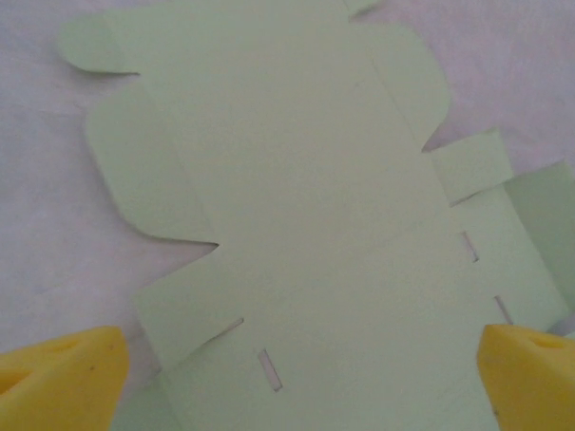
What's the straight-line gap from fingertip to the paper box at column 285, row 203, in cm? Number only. 11.9
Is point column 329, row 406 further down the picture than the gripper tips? yes
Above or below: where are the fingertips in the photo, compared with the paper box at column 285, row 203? below
